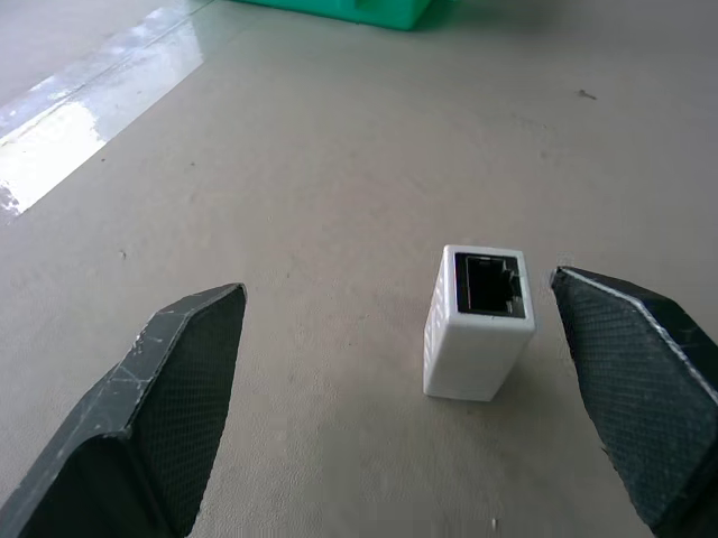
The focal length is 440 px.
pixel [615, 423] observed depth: 3.0 inches
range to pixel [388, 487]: 3.8 inches
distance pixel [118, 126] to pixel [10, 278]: 3.2 inches
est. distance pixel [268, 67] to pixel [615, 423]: 8.2 inches
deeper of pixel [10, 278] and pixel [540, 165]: pixel [540, 165]
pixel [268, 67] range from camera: 8.5 inches
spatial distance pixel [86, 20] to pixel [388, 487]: 11.6 inches
